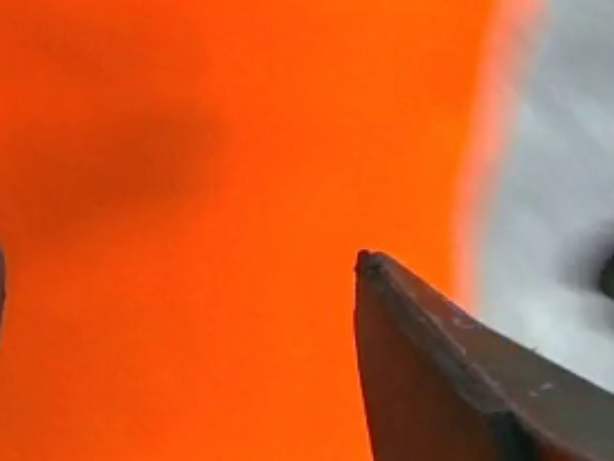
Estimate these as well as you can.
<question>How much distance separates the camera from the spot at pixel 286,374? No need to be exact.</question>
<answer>28 centimeters or so.</answer>
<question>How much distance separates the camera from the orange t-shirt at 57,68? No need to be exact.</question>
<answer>21 centimeters or so.</answer>
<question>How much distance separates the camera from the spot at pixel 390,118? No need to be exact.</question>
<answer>28 centimeters or so.</answer>
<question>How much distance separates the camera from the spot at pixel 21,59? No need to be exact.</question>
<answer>20 centimeters or so.</answer>
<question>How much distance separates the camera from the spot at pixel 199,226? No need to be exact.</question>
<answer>24 centimeters or so.</answer>
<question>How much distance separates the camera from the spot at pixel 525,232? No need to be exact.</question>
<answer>36 centimeters or so.</answer>
